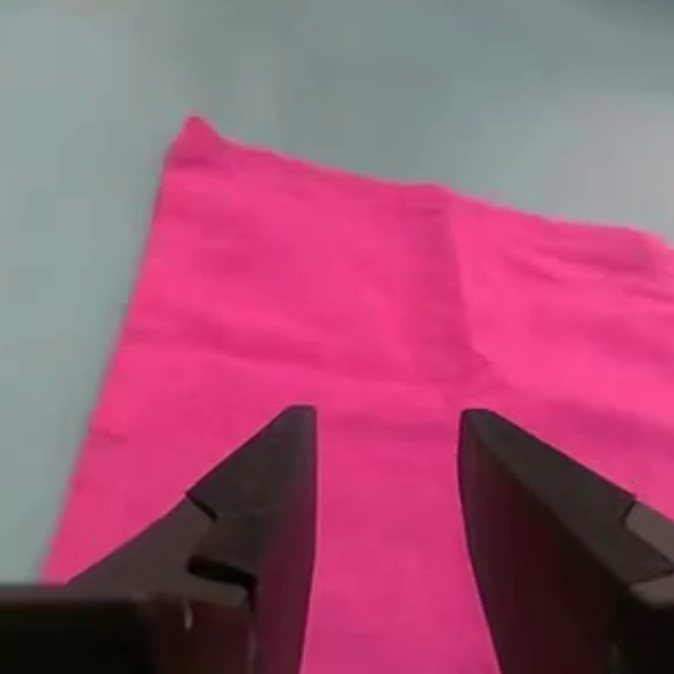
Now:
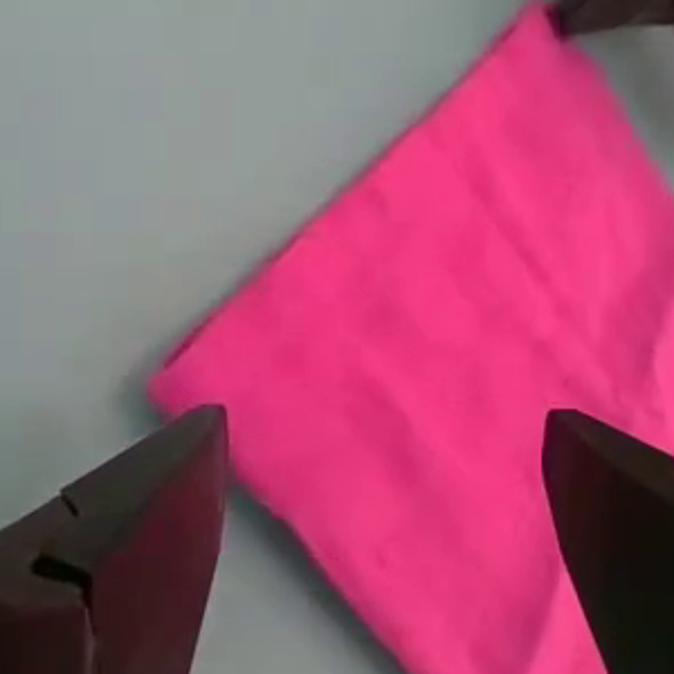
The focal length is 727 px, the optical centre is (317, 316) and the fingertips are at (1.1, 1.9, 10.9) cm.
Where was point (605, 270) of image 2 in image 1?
[377, 299]
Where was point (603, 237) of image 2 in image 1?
[355, 275]
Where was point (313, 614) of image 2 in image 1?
out of view
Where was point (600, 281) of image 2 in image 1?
[379, 312]
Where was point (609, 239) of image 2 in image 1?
[363, 272]
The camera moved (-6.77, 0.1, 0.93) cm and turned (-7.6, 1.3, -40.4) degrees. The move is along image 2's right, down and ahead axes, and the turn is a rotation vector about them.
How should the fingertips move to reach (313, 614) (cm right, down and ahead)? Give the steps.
In image 1: out of view, so can't triangulate
Depth by eye: about 15.2 cm
Right of the camera = (x - centre x) * depth / focal length = (313 - 317) * 15.2 / 727 = -0.1 cm
Down from the camera = (y - centre y) * depth / focal length = (614 - 316) * 15.2 / 727 = 6.2 cm
Offset = (right, down, depth) - fingertips = (-0.1, 6.2, 15.2) - (1.1, 1.9, 10.9) = (-1.2, 4.3, 4.3) cm
Between the fingers? no
